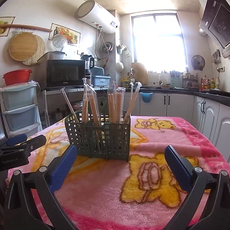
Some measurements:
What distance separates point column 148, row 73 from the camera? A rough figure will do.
Somewhere near 78in.

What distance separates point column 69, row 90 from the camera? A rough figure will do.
Somewhere near 38in.

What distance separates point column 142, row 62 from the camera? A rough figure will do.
Somewhere near 80in.

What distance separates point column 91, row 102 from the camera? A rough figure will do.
Somewhere near 9in.

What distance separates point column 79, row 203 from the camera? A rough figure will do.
Somewhere near 5in.

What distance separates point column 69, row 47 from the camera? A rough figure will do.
Somewhere near 50in.

